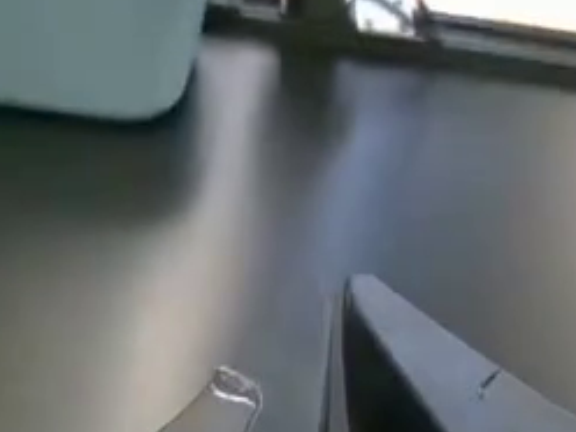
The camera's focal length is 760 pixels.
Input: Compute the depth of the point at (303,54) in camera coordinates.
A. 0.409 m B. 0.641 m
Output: B
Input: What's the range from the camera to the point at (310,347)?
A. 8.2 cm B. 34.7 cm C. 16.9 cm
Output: A
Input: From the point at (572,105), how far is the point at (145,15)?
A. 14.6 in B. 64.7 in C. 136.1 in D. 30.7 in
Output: A
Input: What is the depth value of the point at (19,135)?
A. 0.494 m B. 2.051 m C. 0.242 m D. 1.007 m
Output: A
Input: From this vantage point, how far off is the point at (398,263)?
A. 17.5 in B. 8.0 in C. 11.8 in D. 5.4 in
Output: A
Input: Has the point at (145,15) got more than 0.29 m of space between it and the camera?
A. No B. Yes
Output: B
